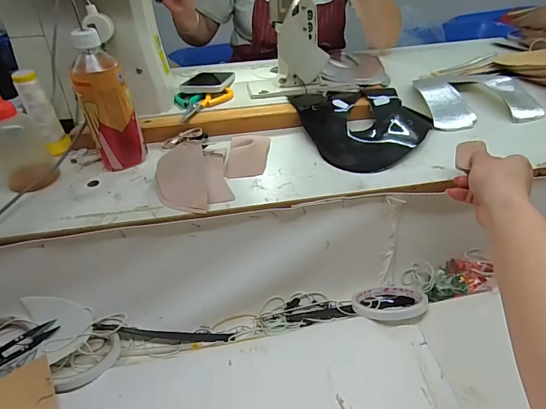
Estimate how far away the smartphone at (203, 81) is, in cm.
76.4
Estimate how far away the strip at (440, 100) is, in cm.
64.8
